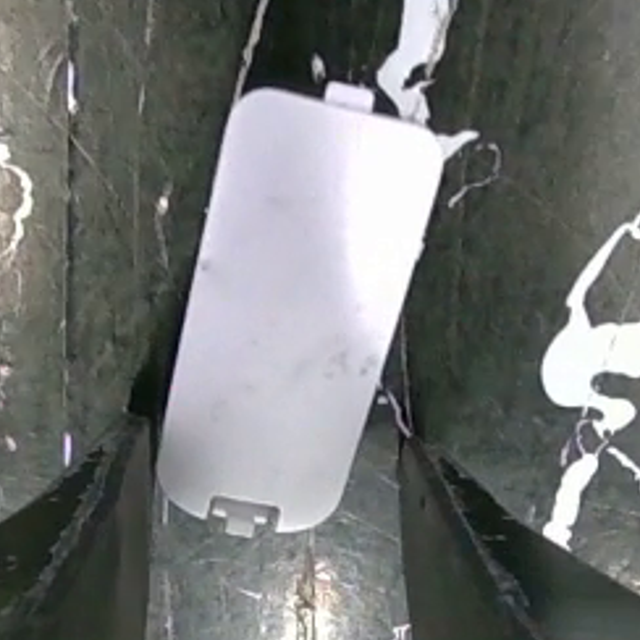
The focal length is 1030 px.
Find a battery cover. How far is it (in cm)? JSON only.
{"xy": [326, 184], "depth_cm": 12.9}
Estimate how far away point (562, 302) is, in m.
0.141
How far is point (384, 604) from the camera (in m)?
0.167
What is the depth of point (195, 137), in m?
0.130
